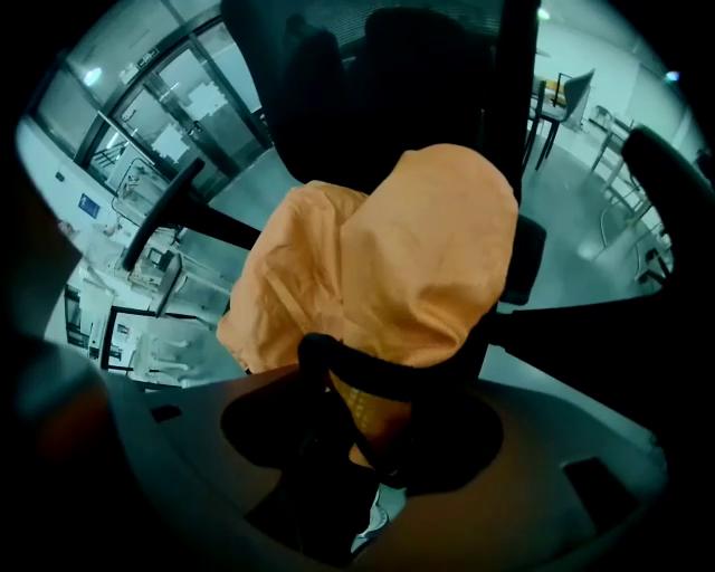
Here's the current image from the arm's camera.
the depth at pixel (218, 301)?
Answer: 104.8 centimetres
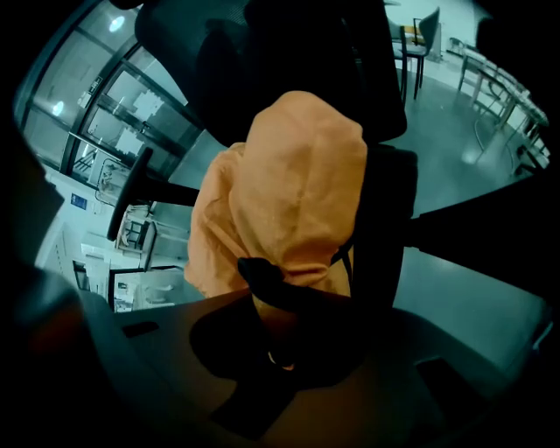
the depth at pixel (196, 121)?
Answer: 210.3 centimetres
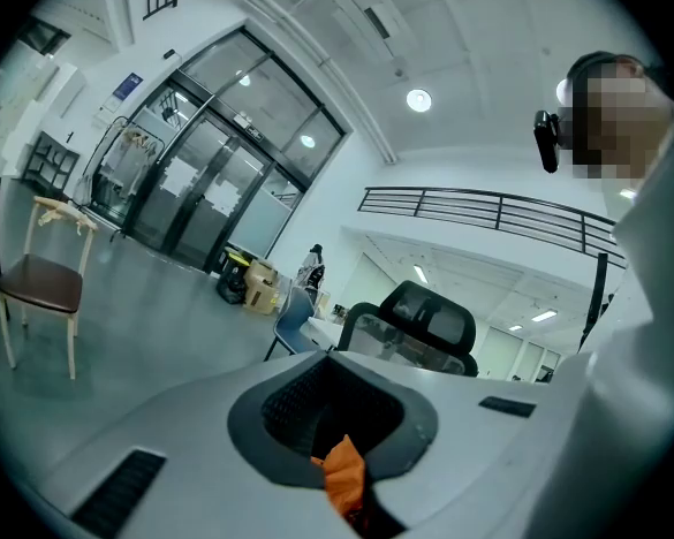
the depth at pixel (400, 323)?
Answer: 57.3 centimetres
